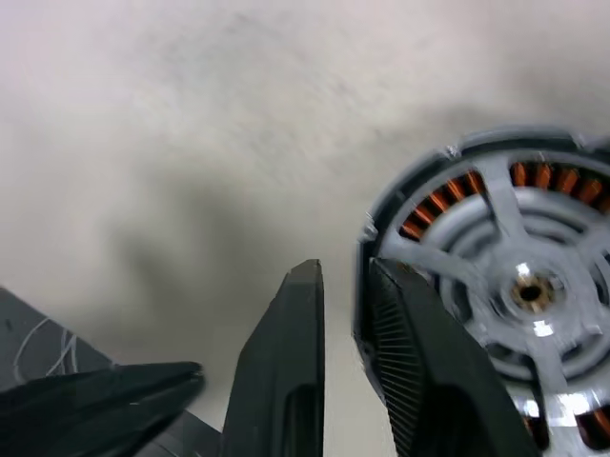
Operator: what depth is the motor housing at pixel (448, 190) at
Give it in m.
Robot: ~0.096m
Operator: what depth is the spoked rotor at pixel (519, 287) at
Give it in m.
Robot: ~0.087m
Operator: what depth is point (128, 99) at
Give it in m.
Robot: ~0.200m
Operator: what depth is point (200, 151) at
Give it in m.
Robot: ~0.177m
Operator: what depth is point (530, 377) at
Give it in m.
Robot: ~0.084m
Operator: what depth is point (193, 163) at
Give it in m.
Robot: ~0.177m
